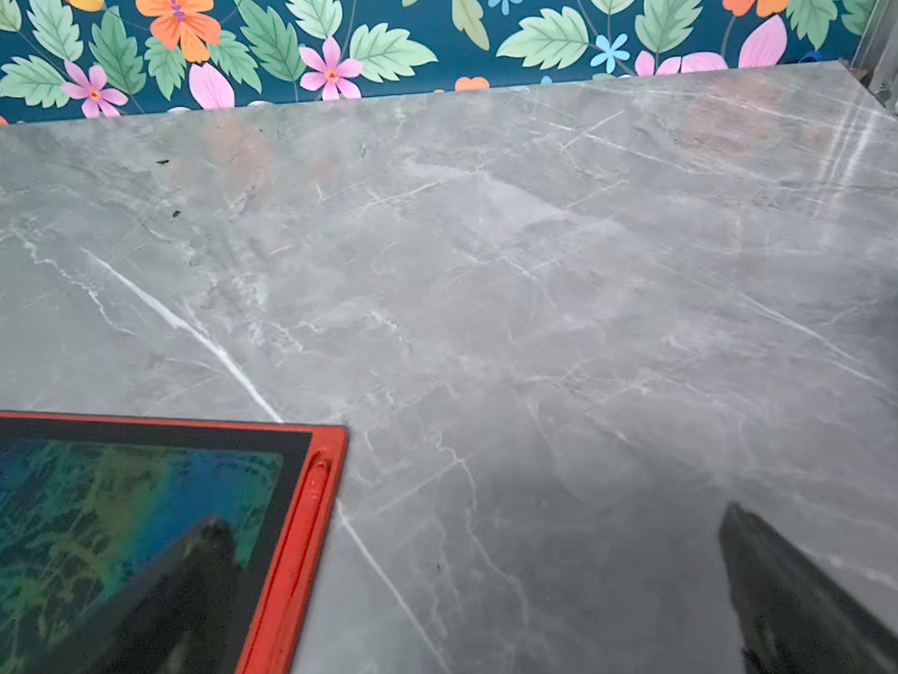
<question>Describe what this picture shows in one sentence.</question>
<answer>A red-framed drawing tablet with a dark, colorful screen lies on a gray marble-patterned surface, with a floral-patterned backdrop behind it and dark gripper fingers at the lower edges.</answer>
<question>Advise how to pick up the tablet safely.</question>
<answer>Grip it by its frame and avoid pressing on the screen.</answer>
<question>How far away from the viewer does the red stylus located at (316, 503) sit?</question>
<answer>The depth is 20.3 centimeters.</answer>
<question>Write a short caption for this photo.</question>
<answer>A drawing tablet rests on gray marble beneath a bright floral print.</answer>
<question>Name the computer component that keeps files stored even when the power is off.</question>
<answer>The storage drive, such as an SSD</answer>
